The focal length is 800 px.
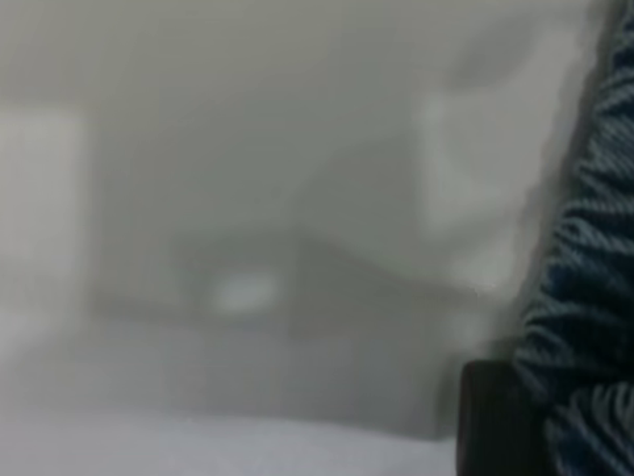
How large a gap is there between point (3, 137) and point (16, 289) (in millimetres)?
21

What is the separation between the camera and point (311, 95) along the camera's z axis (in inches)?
4.55

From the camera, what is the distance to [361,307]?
0.125 meters

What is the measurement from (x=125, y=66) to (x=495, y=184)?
5.8 cm

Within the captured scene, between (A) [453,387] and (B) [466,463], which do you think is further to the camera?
(A) [453,387]

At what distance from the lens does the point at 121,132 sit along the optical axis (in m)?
0.111

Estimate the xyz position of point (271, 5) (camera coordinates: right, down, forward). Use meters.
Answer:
(-0.006, -0.032, 0.112)

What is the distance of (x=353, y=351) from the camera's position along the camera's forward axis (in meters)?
0.126

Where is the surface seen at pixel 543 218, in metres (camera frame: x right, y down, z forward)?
(0.037, -0.003, 0.129)

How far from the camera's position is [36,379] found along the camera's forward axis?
115 mm

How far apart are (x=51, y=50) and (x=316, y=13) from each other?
0.036 meters

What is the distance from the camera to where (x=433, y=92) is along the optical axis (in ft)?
0.395

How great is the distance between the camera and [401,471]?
132 millimetres

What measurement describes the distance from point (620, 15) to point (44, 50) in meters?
0.086

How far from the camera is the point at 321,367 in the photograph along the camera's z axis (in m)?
0.125

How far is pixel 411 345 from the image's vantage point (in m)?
0.128

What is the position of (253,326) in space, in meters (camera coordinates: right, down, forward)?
(-0.010, 0.013, 0.122)

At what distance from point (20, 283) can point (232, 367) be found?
0.032m

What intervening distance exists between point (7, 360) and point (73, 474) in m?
0.019
